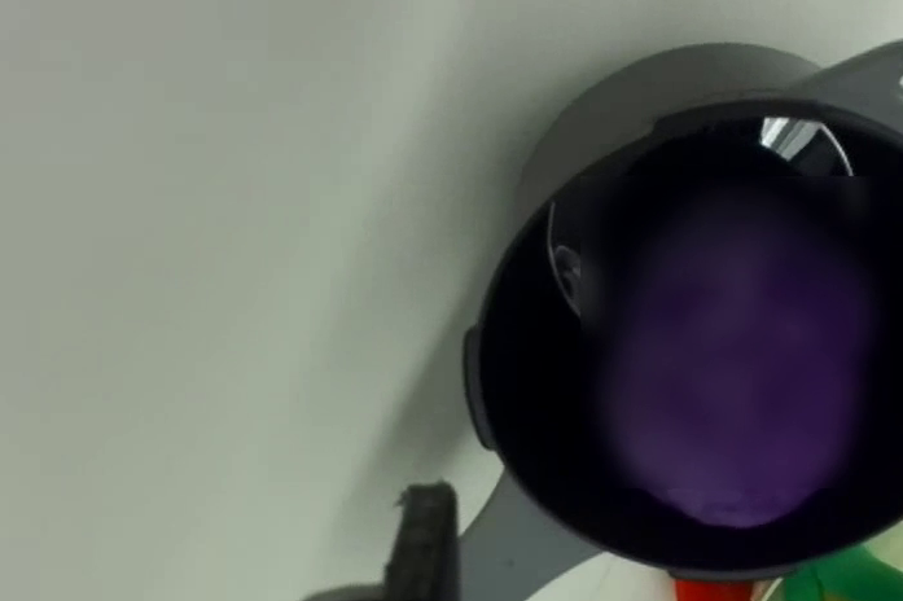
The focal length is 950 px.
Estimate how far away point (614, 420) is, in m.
0.230
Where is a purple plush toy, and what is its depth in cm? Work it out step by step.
Location: (744, 327)
Edge pixels: (694, 519), (779, 206)
Size in the image = √((779 - 694)² + (519 - 206)²) = 324 px
Actual size ≈ 7.6 cm
Distance from the camera = focal length × actual size / size in the image = 950 × 7.6 / 324 = 22.3 cm
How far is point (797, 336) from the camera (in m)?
0.214
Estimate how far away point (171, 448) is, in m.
0.316
